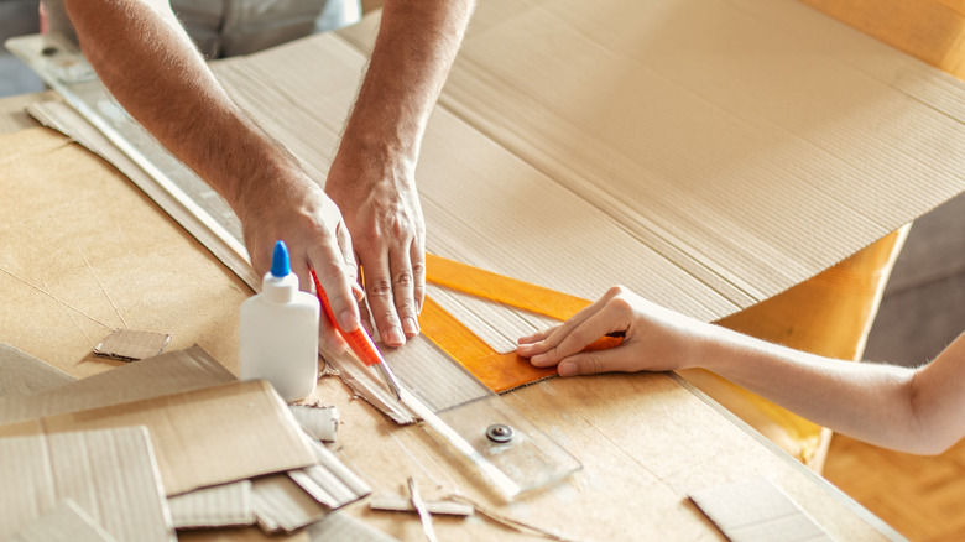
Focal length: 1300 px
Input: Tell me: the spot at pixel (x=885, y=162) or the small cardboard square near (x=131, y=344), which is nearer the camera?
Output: The small cardboard square near (x=131, y=344).
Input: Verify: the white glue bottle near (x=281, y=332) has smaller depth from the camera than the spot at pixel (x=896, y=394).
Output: Yep.
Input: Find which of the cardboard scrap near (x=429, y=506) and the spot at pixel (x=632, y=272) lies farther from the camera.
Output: The spot at pixel (x=632, y=272).
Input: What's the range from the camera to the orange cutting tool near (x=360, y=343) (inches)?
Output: 47.8 inches.
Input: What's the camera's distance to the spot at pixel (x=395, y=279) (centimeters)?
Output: 134.5 centimeters.
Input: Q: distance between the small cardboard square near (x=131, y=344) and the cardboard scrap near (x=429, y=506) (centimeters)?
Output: 34.0 centimeters.
